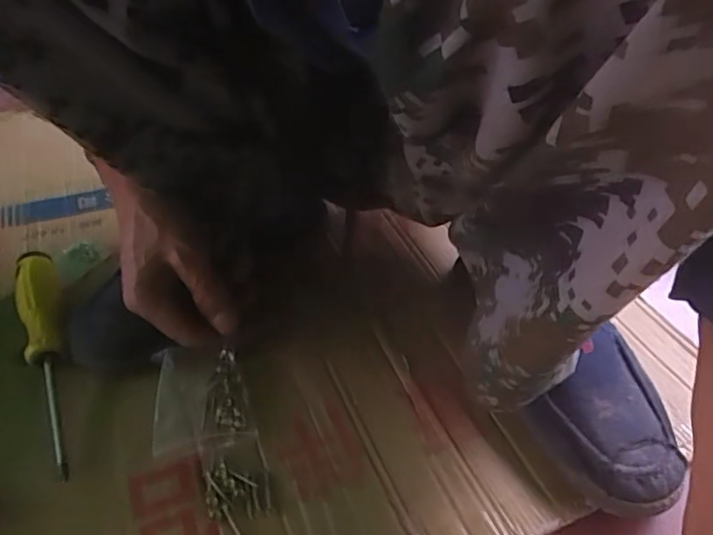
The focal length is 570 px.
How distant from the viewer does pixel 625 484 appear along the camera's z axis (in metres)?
0.35

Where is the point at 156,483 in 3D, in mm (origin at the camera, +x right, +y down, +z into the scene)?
(-130, 140, 370)

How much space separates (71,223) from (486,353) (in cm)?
43.9

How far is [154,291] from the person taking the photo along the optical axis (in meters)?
0.39

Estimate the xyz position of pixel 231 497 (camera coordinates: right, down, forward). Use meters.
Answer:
(-0.079, 0.146, 0.361)

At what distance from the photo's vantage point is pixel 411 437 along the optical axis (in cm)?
40.5

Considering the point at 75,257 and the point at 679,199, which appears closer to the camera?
the point at 679,199

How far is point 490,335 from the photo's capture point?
1.131 ft

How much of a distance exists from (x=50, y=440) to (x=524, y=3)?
39.6cm

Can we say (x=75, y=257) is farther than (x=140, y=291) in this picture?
Yes

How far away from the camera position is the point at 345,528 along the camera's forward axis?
35.0 cm

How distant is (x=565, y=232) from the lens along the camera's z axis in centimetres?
24.3

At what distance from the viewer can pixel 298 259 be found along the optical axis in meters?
0.52

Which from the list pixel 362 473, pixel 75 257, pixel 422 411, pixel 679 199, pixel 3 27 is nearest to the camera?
pixel 679 199

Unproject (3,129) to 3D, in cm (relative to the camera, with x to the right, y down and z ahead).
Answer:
(-43.3, -17.0, 70.0)

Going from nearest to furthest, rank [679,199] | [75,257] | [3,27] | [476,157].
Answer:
[679,199] → [476,157] → [3,27] → [75,257]

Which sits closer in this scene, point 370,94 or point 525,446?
point 370,94

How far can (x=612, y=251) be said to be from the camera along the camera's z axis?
0.20 m

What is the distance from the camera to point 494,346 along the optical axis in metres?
0.33

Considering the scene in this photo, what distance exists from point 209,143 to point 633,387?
0.33 meters

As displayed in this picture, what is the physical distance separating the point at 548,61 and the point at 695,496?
0.755ft

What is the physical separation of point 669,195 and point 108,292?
0.41 m

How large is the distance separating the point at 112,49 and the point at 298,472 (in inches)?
10.83
